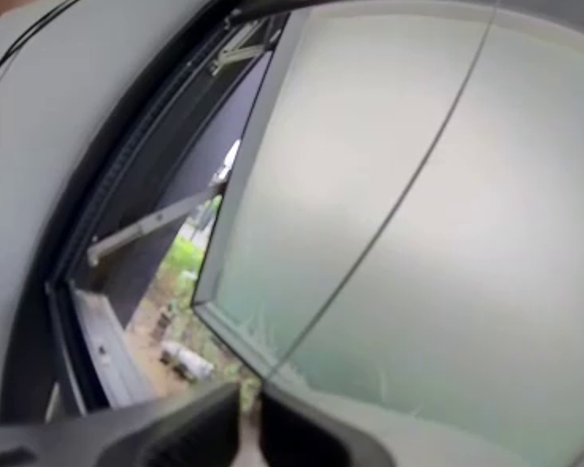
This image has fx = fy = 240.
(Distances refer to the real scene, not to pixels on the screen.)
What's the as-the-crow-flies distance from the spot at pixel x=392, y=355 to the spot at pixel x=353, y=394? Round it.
About 10 cm
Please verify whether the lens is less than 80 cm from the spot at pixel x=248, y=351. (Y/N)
Y
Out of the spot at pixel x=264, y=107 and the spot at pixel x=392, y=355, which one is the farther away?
The spot at pixel x=264, y=107
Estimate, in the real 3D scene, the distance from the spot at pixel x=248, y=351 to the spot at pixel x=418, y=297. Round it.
About 33 cm
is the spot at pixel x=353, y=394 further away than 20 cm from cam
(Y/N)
Y
